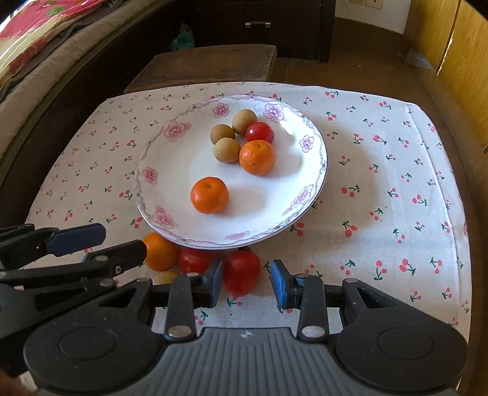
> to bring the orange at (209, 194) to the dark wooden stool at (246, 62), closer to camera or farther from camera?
farther
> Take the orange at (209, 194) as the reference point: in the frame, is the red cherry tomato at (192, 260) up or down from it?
down
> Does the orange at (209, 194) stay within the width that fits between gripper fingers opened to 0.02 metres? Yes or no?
no
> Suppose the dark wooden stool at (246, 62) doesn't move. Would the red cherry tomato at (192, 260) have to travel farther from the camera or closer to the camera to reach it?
farther
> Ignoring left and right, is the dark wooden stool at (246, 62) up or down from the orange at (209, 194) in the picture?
up
